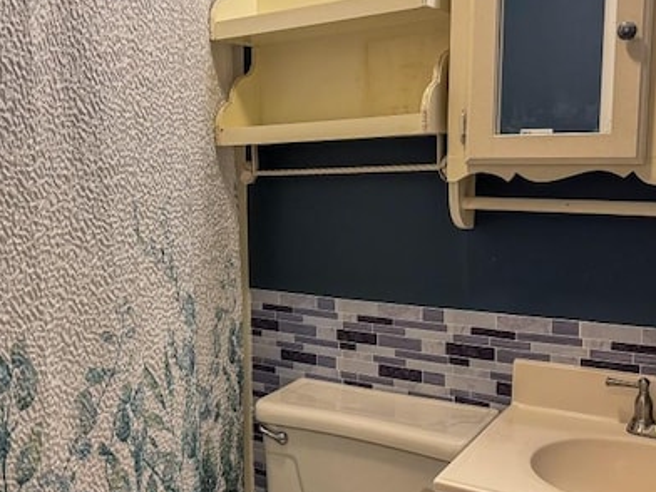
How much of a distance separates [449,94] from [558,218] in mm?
340

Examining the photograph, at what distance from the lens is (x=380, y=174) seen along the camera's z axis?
174cm

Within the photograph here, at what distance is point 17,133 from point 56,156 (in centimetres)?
9

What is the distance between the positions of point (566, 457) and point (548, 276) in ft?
1.18

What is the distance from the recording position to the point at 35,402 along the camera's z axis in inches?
47.5

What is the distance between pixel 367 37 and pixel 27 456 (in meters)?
1.12

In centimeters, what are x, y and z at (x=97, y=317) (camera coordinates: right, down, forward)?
(-43, 13, 135)

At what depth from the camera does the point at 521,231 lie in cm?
160

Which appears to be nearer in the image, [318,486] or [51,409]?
[51,409]

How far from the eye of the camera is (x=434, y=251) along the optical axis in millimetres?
1695

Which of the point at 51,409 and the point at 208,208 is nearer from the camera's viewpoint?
the point at 51,409

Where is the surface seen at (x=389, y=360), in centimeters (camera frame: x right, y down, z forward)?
(14, 27, 177)

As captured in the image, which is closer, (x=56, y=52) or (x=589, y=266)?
(x=56, y=52)

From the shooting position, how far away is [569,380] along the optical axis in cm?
155

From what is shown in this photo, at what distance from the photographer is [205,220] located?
169 centimetres

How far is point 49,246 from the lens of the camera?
4.03ft

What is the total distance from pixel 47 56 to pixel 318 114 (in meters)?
0.71

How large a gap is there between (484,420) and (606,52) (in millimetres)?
772

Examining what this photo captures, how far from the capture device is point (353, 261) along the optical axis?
5.89ft

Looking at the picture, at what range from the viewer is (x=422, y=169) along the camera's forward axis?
5.34 feet

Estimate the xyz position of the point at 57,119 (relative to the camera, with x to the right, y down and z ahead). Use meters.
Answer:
(-0.46, -0.22, 1.24)
